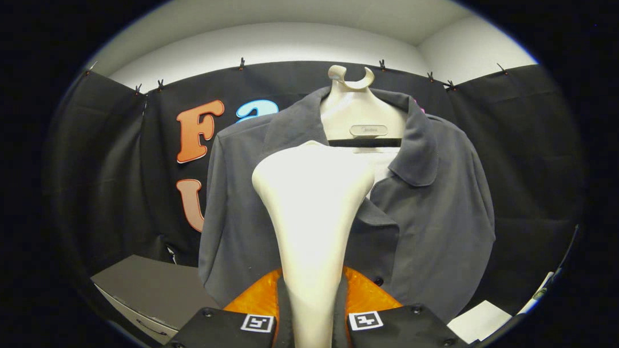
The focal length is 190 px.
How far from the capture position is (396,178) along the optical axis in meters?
0.209

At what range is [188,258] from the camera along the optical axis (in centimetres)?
88.1

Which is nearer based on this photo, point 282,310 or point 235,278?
point 282,310

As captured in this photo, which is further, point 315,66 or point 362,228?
point 315,66

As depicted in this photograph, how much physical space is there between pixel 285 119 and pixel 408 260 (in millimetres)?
270

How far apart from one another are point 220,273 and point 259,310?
147 millimetres

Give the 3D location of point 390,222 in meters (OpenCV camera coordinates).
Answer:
(0.091, 0.060, 0.190)

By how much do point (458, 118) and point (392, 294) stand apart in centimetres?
129.6

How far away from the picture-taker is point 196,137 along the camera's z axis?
0.868m

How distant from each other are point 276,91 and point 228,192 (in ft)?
2.859

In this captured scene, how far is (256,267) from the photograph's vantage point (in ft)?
0.648

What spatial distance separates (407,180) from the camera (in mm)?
208

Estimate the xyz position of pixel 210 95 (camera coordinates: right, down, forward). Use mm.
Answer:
(-564, -538, 886)

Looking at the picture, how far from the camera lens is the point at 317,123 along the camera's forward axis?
0.721 feet

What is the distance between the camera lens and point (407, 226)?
20.4cm

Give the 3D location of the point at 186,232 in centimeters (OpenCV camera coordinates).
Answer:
(-73.3, 37.4, 88.1)

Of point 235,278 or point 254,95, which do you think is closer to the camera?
point 235,278

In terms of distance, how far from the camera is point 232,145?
0.236 m

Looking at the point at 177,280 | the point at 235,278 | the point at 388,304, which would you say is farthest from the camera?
the point at 177,280

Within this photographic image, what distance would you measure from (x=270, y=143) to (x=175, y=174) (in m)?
0.948

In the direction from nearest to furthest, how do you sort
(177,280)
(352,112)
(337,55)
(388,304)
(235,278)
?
(388,304), (235,278), (352,112), (177,280), (337,55)

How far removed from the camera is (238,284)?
18.1cm

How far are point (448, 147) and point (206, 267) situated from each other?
384 millimetres
